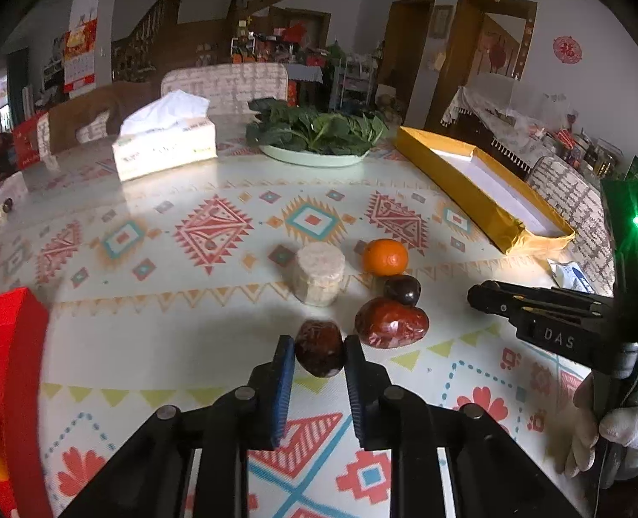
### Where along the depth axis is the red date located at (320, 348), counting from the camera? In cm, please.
10.7 cm

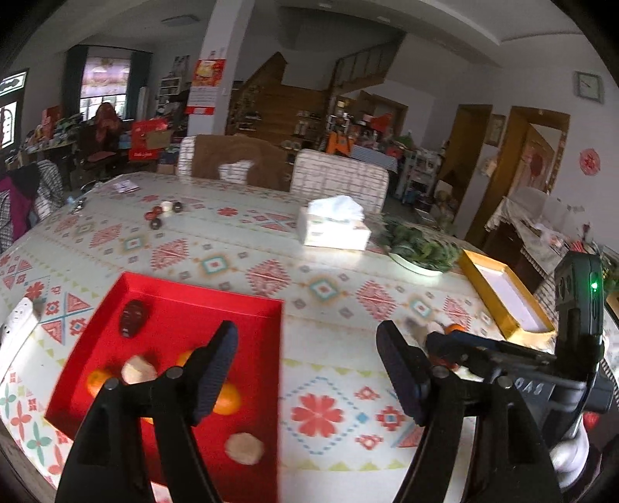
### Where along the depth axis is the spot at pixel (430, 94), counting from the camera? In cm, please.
338.3 cm

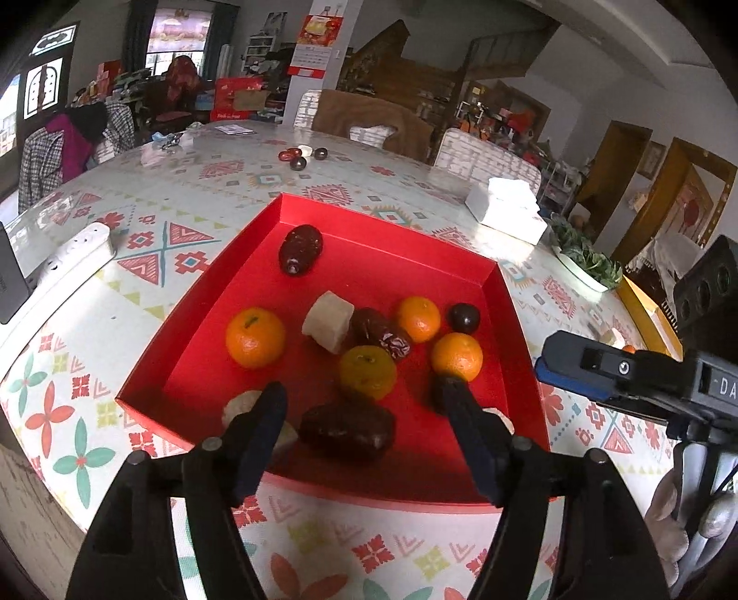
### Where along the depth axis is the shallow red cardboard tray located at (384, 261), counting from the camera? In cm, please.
27.0 cm

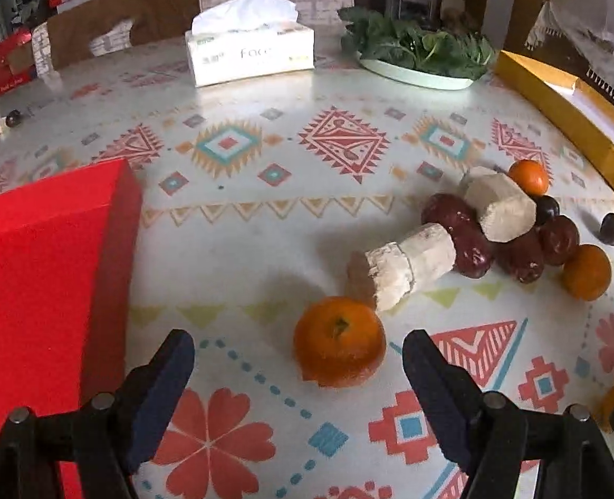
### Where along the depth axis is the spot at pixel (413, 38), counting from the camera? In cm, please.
30.5 cm

